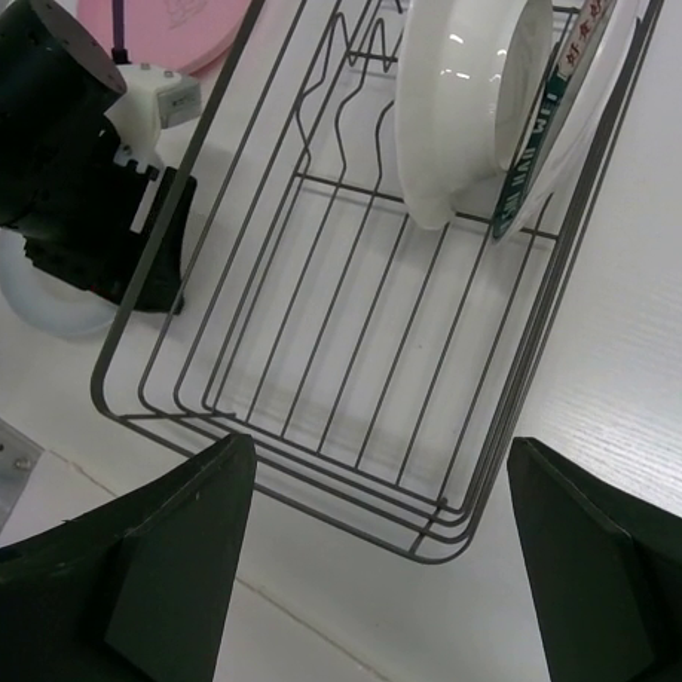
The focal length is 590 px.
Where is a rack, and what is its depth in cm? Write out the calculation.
Pixel: (361, 341)
Edge pixels: (190, 148), (562, 289)
Size in the image = √((562 - 190)² + (289 - 148)²) = 398 px
True size ≈ 26.8 cm
Depth = focal length · true size / size in the image = 590 · 26.8 / 398 = 39.7 cm
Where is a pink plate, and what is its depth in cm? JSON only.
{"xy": [179, 36], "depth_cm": 53.7}
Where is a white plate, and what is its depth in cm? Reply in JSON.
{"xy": [473, 58], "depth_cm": 29.0}
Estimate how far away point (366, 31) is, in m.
0.48
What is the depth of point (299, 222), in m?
0.47
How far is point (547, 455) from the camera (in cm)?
12.5
